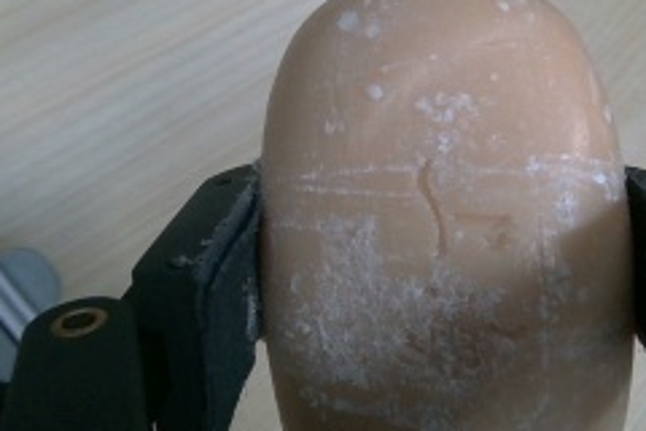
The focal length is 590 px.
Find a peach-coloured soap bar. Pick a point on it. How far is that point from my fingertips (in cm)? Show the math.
Where the fingertips would meet: at (440, 208), depth ≈ 11.4 cm
Peach-coloured soap bar: at (448, 254), depth ≈ 7.1 cm
Forward = object depth − fingertip depth = 7.1 − 11.4 = -4.3 cm
Right of the fingertips ≈ -0.3 cm
Down from the fingertips ≈ 0.3 cm
Straight-line distance = √(forward² + right² + down²) = √((-4.3)² + (-0.3)² + 0.3²) = 4.3 cm
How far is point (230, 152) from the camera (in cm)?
21.6
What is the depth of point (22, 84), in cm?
19.9
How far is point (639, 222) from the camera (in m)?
0.086
